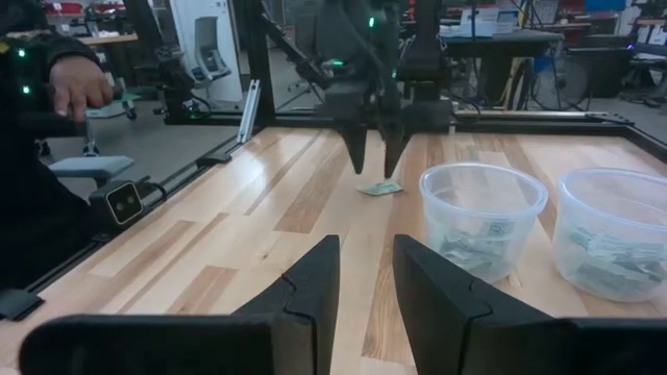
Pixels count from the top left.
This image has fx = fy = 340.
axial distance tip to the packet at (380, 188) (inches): 14.2
